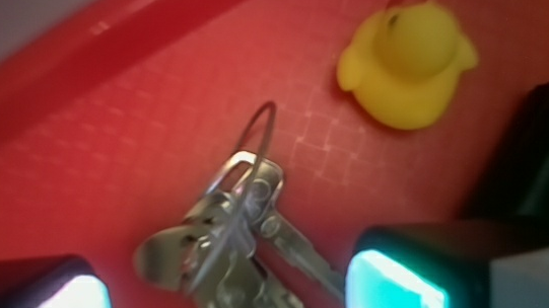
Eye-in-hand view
Tell me how wide the duck at x=403, y=62 is.

31 millimetres

The duck at x=403, y=62 is how far from the camera?

78 millimetres

